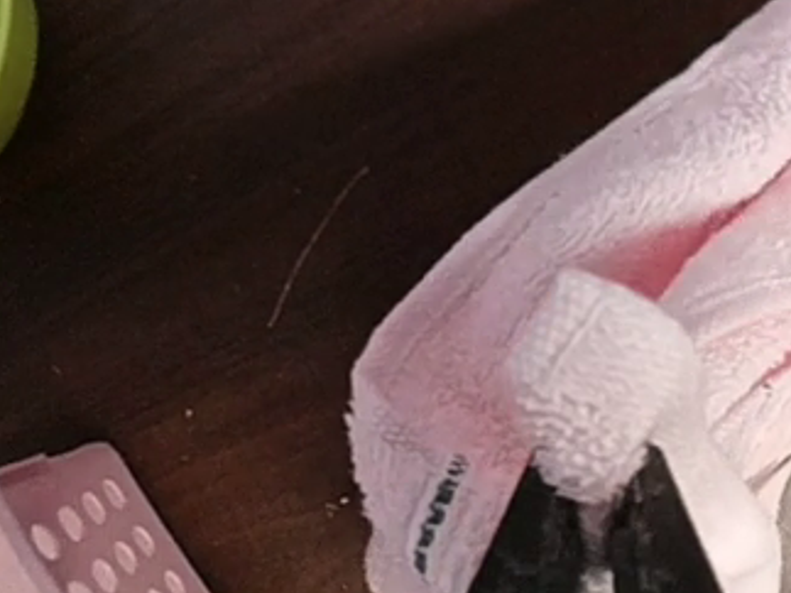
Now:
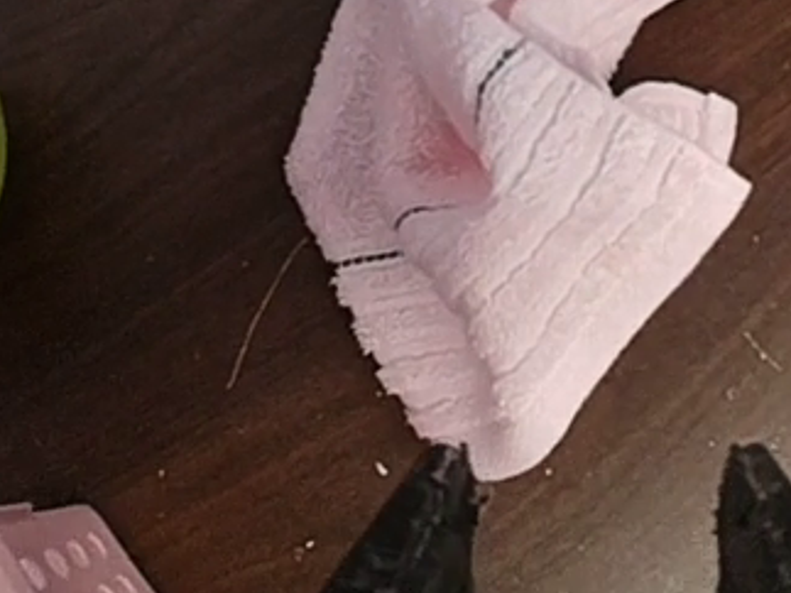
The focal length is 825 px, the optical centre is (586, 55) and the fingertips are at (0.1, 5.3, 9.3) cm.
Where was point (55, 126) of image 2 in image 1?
[93, 20]
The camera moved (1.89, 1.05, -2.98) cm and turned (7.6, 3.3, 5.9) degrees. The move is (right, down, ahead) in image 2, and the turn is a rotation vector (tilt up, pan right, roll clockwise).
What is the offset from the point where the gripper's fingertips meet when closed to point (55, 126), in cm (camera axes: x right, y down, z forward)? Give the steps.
Match in image 1: (93, 20)
Lens distortion: too large to triangulate
Estimated depth: about 24.8 cm
Right of the camera: about -18.7 cm
Down from the camera: about 2.5 cm
Offset = (right, down, depth) - fingertips = (-18.7, 2.5, 24.8) - (0.1, 5.3, 9.3) = (-18.8, -2.8, 15.5) cm
Between the fingers? no
